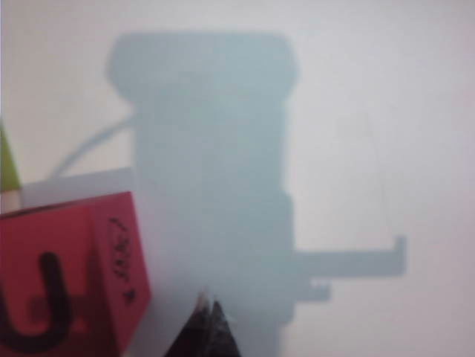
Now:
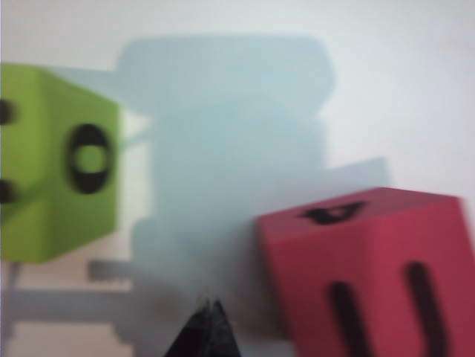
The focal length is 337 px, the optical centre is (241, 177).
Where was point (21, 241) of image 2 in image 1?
out of view
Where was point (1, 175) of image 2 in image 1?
out of view
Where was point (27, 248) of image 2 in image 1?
out of view
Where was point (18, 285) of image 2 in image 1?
out of view
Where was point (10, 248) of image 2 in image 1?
out of view
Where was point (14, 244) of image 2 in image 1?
out of view
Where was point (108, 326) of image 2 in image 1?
out of view
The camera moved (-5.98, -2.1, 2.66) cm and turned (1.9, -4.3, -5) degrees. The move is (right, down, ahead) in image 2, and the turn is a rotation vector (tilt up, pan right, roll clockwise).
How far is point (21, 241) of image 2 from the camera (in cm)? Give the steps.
Match in image 1: out of view, so can't triangulate
Depth: about 8.5 cm
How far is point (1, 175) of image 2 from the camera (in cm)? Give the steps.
Match in image 1: out of view, so can't triangulate
Depth: about 8.4 cm
